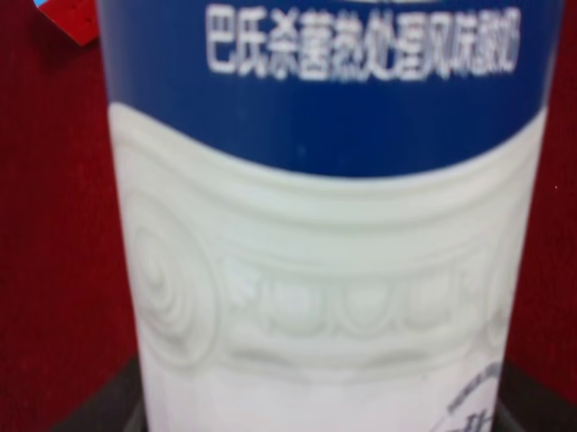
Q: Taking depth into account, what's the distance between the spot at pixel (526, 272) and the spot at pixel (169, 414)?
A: That's roughly 30.3 centimeters.
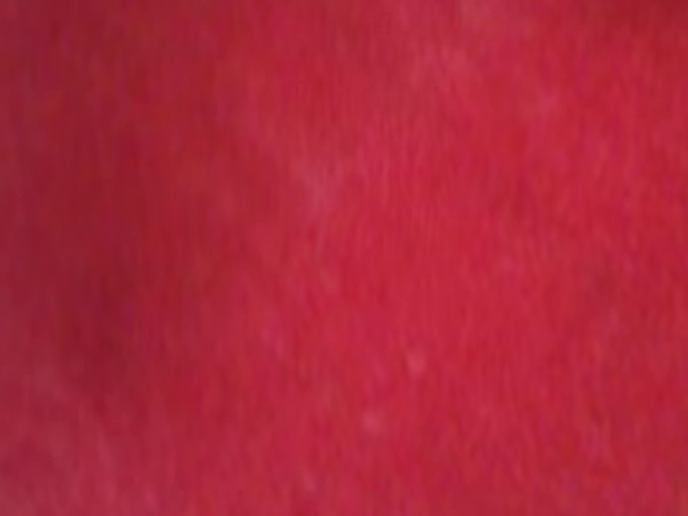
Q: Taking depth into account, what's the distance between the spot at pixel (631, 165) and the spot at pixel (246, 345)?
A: That's roughly 10.4 centimeters.
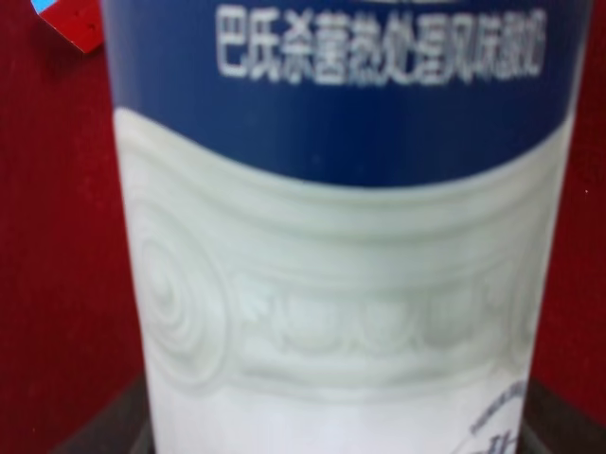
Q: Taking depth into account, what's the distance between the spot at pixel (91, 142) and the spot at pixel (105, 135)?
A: That's roughly 1.2 centimeters.
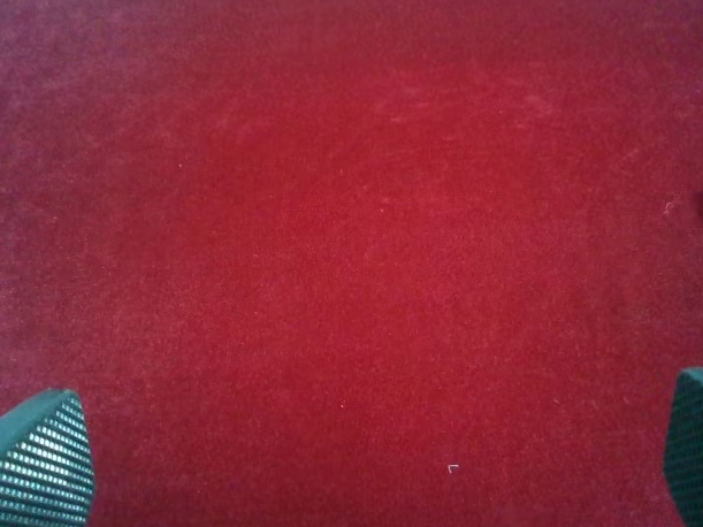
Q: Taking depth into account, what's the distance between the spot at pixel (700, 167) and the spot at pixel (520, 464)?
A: That's roughly 23.6 centimeters.
